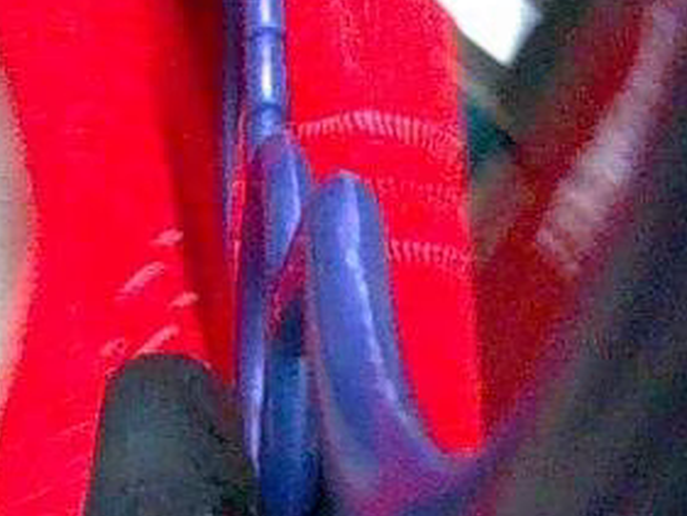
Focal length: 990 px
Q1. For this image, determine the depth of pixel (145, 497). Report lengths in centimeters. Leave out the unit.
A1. 6.6

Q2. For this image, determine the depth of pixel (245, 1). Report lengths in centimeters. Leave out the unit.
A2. 13.4

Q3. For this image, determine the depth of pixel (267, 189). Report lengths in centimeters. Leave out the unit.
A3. 10.3

